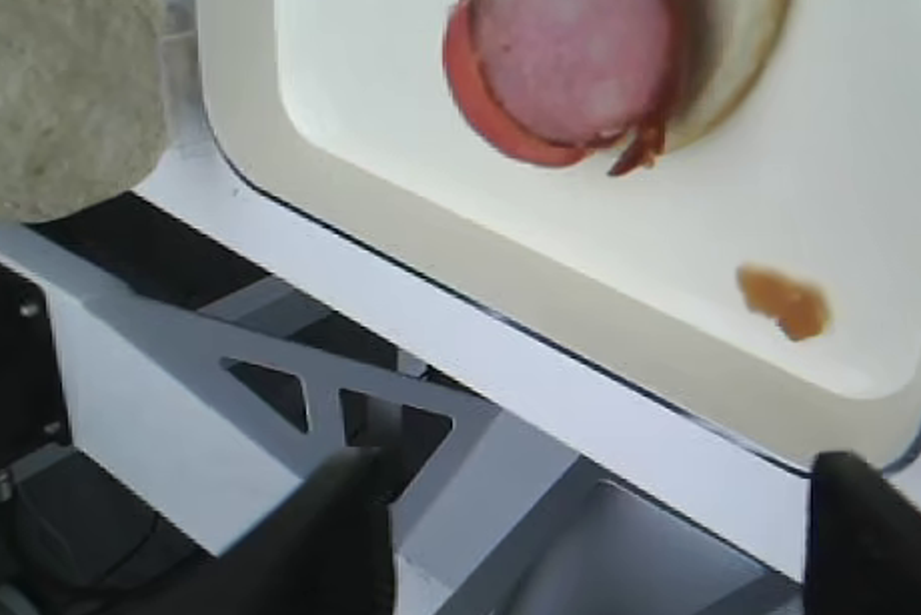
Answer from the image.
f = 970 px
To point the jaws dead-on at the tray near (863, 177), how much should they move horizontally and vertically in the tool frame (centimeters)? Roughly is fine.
6 cm to the right / 1 cm up
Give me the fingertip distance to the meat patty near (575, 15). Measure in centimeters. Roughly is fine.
approx. 13 cm
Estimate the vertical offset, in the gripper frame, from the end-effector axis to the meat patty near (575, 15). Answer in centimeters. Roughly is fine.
4 cm up
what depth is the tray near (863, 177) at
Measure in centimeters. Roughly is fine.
approx. 23 cm
